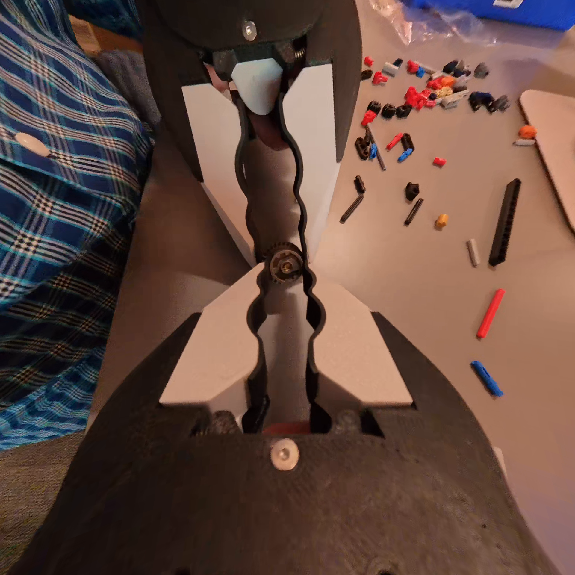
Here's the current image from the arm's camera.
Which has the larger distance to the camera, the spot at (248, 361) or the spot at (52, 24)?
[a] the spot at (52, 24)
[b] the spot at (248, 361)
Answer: a
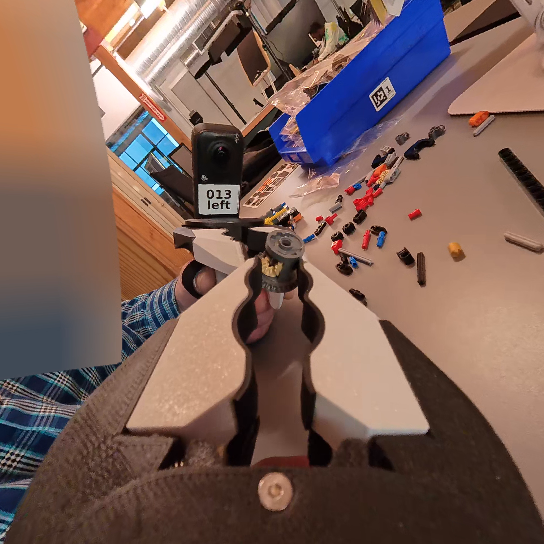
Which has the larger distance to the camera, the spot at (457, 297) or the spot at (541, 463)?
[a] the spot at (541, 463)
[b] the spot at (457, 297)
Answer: b
